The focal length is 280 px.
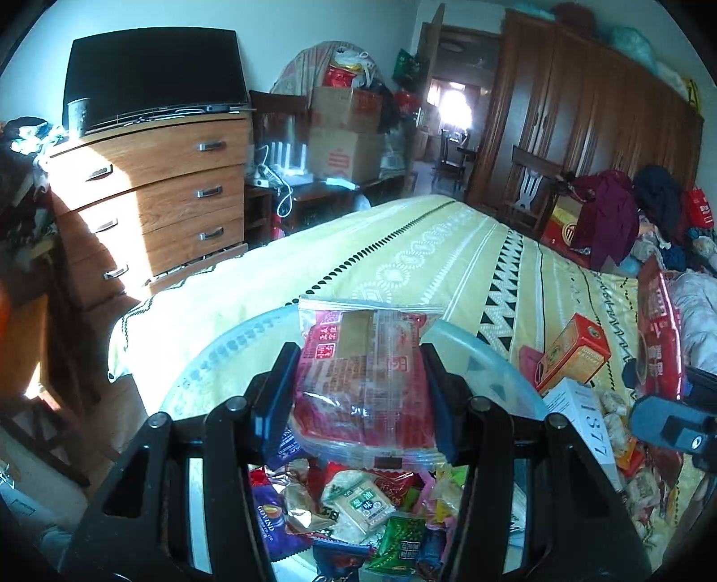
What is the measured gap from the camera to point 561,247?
135.3 centimetres

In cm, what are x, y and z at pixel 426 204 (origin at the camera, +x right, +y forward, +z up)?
(29.8, 106.7, 33.1)

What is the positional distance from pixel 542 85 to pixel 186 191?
2308 millimetres

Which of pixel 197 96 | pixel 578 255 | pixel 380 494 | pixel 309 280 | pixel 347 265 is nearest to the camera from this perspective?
pixel 380 494

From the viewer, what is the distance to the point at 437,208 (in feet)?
3.503

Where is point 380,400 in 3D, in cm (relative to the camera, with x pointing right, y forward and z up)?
(0.9, 8.7, -3.9)

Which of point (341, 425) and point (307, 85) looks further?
point (307, 85)

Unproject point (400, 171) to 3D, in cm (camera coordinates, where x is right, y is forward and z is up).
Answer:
(36.2, 198.8, 88.0)

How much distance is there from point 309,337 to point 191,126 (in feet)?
3.134

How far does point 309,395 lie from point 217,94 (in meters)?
1.267

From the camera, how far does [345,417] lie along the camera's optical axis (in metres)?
0.084

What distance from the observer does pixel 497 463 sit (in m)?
0.049

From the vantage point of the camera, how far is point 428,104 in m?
1.843

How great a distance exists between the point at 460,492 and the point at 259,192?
1295 millimetres

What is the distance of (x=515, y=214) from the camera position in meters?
1.720

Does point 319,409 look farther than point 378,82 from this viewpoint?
No

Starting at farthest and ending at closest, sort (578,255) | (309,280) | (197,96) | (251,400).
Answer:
(578,255)
(197,96)
(309,280)
(251,400)

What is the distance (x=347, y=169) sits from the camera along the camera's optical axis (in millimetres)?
1473

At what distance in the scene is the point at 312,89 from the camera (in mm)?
1403

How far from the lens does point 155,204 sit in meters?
0.726

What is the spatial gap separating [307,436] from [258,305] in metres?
0.365

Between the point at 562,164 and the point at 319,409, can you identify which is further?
the point at 562,164

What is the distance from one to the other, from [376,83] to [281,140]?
81.1 centimetres
